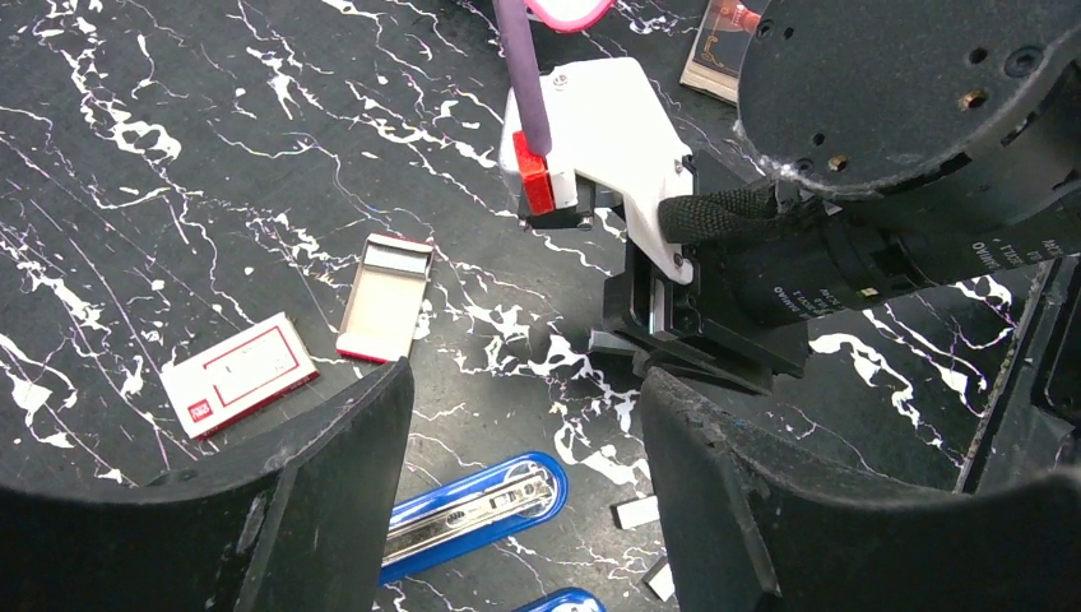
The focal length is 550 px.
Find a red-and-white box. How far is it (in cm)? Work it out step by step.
Location: (253, 366)
Endpoints: (222, 343), (256, 410)
Size in the image = √((256 - 222)² + (410 - 343)²) = 75 px
Physical size ≈ 4.1 cm
Depth = focal length × physical size / size in the image = 550 × 4.1 / 75 = 30.1 cm
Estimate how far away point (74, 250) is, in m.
0.31
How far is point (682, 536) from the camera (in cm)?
10.9
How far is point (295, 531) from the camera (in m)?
0.08
